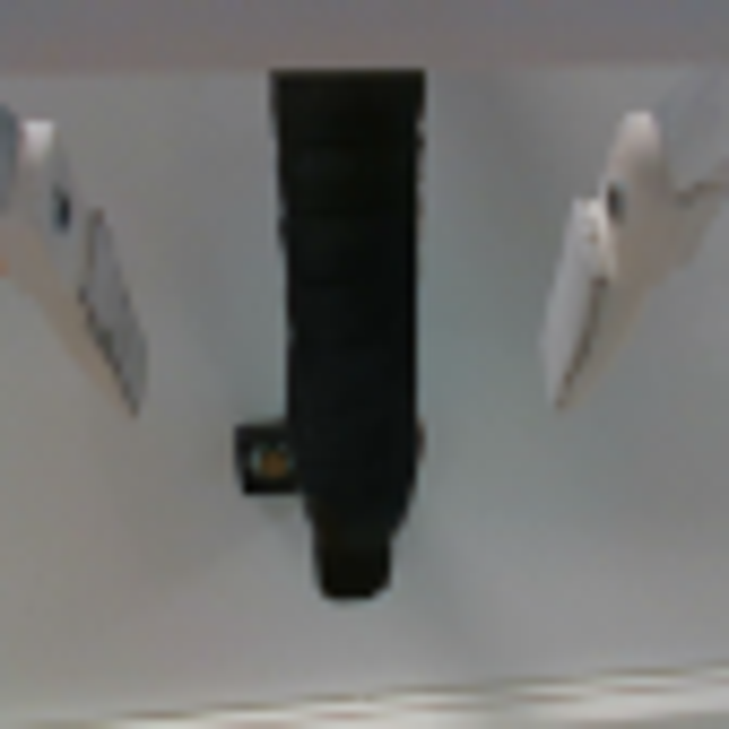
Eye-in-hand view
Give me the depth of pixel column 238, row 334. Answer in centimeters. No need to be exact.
Its depth is about 27 cm.
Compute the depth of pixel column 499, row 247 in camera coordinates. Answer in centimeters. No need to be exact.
27 cm or so.
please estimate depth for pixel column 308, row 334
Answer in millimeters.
Around 192 mm.
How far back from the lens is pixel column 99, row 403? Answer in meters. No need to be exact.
Roughly 0.27 m from the viewpoint.
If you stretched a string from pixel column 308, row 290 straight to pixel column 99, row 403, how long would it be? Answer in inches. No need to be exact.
Approximately 4 in.
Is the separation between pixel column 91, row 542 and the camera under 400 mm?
yes
